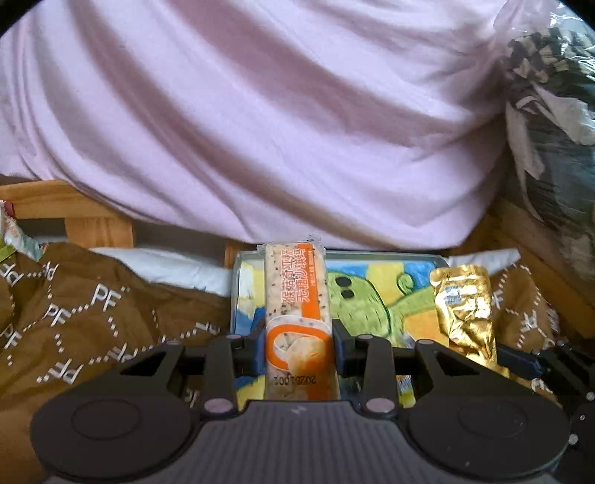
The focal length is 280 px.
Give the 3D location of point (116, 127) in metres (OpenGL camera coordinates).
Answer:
(-0.224, 0.159, -0.253)

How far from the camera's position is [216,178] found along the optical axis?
0.32 metres

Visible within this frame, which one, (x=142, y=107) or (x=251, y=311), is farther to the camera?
(x=251, y=311)

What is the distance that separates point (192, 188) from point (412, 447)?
1.135ft

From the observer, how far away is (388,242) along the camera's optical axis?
0.43 meters

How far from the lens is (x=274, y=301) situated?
14.2 centimetres

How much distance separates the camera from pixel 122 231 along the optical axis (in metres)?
0.34

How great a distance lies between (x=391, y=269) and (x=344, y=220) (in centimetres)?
12.8

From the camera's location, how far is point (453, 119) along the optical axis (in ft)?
1.25

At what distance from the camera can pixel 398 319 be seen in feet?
1.24

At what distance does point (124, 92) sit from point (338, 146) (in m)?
0.30

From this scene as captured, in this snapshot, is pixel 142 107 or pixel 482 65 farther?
pixel 482 65

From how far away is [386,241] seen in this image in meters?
0.42

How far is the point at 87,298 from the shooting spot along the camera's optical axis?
246 mm

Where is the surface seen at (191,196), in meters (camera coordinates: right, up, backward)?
(-0.138, 0.078, -0.325)

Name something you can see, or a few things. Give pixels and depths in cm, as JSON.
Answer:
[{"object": "shallow tray", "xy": [372, 256], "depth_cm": 43.6}, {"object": "gold foil pouch", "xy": [464, 312], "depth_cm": 16.6}, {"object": "orange-and-white snack bar", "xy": [295, 298], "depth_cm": 14.3}]

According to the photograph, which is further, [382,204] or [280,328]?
[382,204]

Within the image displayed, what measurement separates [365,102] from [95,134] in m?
0.36
